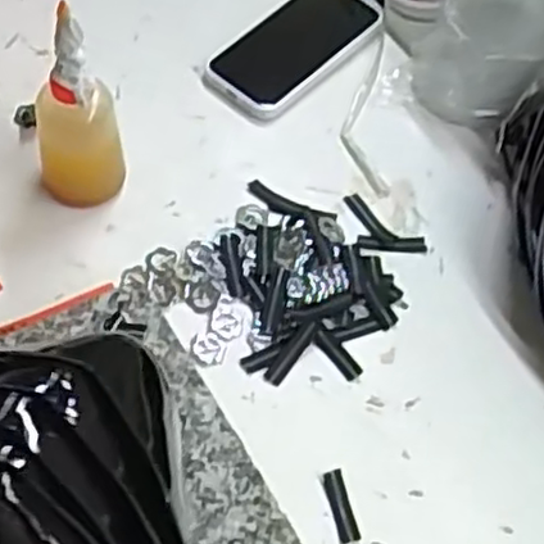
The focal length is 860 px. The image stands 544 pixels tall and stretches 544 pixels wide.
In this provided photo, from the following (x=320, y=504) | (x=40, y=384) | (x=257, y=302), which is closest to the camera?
(x=40, y=384)

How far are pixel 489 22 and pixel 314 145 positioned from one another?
164 mm

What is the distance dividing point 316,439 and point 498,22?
1.174 feet

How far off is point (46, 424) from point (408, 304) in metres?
0.44

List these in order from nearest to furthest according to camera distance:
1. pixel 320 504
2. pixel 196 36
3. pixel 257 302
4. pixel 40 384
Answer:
1. pixel 40 384
2. pixel 320 504
3. pixel 257 302
4. pixel 196 36

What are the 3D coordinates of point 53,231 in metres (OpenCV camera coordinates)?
(-0.172, -0.032, 0.669)

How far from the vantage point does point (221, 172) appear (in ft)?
2.37

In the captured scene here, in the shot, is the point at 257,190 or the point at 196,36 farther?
the point at 196,36

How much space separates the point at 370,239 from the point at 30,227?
0.882ft

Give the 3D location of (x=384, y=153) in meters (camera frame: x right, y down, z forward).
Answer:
(0.093, -0.098, 0.744)

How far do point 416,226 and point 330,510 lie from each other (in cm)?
25.3

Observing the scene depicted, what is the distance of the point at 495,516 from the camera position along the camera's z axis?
0.58 meters

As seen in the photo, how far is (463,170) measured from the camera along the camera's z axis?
0.74 meters

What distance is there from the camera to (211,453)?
55.8cm

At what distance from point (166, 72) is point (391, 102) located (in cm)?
20.4

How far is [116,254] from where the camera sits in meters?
0.66

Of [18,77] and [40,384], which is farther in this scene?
[18,77]

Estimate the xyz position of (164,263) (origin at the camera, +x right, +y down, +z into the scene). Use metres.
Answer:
(-0.083, -0.006, 0.661)

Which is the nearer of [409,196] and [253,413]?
[253,413]

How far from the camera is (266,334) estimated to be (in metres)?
0.64

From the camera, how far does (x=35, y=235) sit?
2.188ft

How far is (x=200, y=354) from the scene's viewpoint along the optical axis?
627 mm

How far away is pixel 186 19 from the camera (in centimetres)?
83.0
